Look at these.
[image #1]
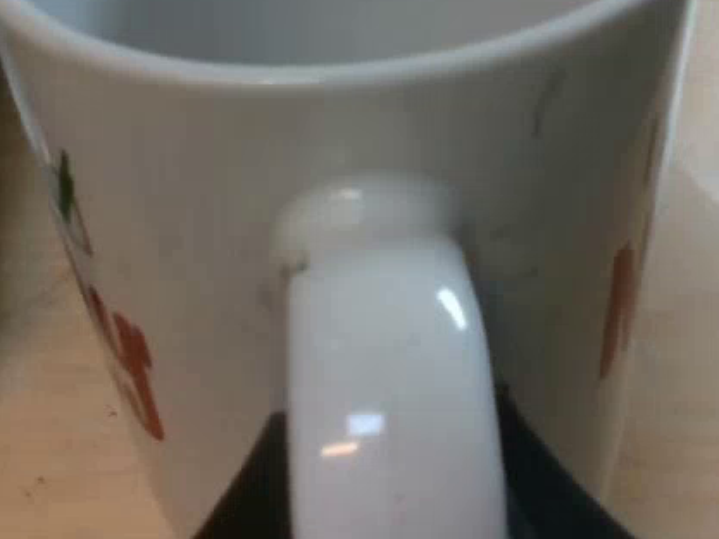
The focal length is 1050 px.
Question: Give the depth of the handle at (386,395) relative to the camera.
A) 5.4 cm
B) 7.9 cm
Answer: B

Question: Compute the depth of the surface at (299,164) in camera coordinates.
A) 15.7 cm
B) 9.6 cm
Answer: B

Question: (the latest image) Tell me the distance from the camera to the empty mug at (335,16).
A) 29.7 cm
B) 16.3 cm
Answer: B

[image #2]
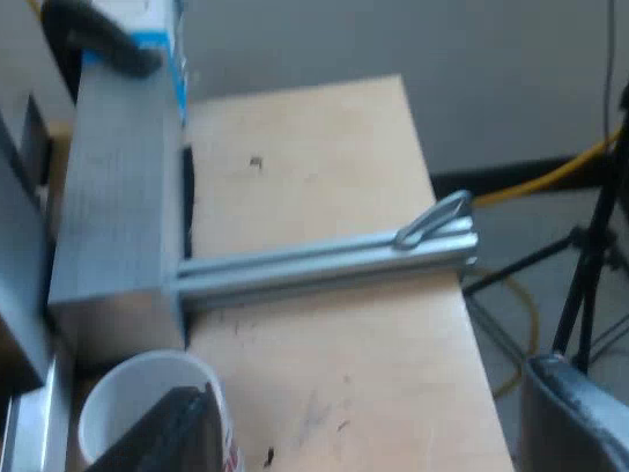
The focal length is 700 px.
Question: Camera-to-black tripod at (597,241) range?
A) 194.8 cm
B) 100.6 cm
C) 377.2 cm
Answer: B

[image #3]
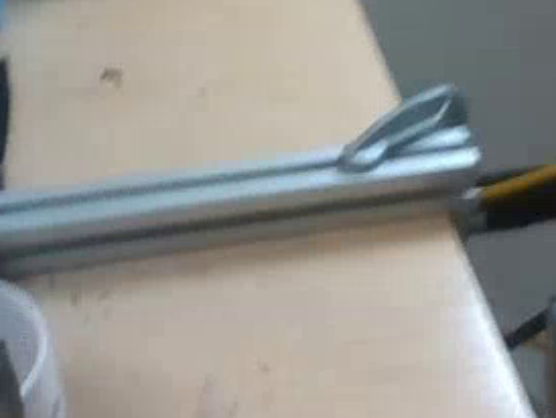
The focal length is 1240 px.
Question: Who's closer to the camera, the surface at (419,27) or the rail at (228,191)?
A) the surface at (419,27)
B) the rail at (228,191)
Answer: B

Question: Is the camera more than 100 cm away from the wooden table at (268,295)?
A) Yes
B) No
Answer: B

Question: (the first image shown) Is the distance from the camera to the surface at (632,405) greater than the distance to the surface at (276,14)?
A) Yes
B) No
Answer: A

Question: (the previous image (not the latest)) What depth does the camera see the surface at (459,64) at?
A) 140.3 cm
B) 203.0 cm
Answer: A

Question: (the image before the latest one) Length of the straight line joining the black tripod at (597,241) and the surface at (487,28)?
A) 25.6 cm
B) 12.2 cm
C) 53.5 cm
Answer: C

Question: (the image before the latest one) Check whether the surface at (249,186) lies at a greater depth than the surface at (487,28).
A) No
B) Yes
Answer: A

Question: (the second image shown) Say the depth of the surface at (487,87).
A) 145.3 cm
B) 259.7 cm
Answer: A

